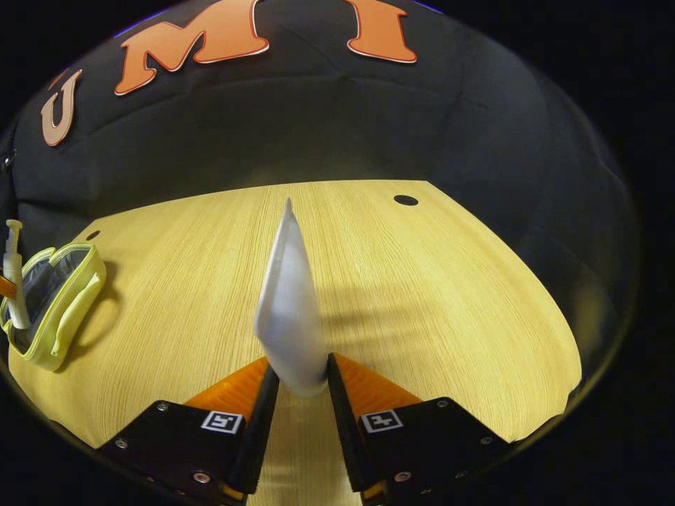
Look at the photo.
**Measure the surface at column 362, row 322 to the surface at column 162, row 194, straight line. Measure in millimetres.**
Estimated: 586mm.

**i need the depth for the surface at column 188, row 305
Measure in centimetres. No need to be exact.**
Maybe 22cm.

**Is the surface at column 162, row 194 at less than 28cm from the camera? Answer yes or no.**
No.

